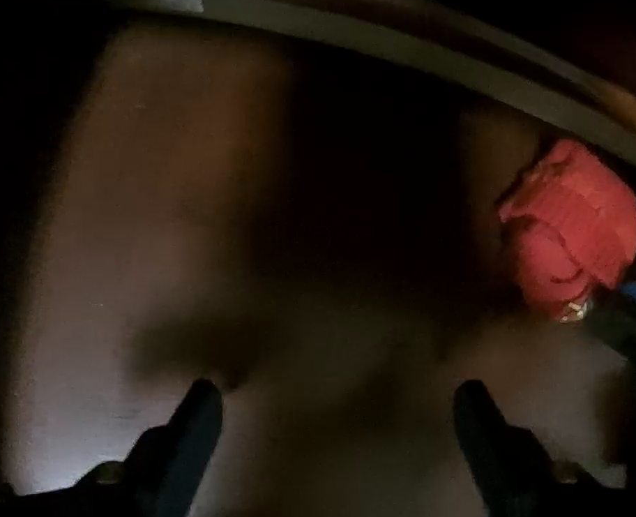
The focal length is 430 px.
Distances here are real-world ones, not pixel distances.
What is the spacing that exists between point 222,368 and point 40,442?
0.07 m

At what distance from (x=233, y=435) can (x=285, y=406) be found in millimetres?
18

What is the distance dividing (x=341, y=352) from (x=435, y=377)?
0.106ft

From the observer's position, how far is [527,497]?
0.07 metres

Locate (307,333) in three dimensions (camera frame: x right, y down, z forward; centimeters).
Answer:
(-0.3, 2.2, 12.6)

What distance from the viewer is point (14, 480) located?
0.10 m

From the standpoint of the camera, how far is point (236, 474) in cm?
11.7

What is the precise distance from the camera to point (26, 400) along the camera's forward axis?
11.1 cm

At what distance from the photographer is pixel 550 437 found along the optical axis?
0.431 feet

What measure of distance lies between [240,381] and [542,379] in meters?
0.10

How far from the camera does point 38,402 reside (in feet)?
0.37

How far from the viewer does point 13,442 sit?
0.11 meters

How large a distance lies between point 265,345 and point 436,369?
2.17 inches

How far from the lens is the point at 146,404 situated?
11.7 cm

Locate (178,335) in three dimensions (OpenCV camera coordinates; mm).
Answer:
(-42, 23, 121)

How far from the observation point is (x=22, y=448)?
108 mm

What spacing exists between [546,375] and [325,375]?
81 mm

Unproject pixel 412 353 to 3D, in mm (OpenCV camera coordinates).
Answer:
(30, 30, 130)
